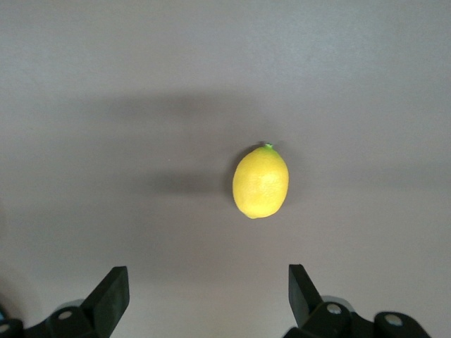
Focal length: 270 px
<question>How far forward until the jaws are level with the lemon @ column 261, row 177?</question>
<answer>approximately 131 mm</answer>
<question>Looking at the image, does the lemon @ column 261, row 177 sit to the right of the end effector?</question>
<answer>yes</answer>
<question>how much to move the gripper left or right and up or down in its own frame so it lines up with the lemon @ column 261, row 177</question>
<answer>right by 48 mm; up by 37 mm</answer>
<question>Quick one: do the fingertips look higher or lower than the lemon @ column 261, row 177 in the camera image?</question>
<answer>lower</answer>
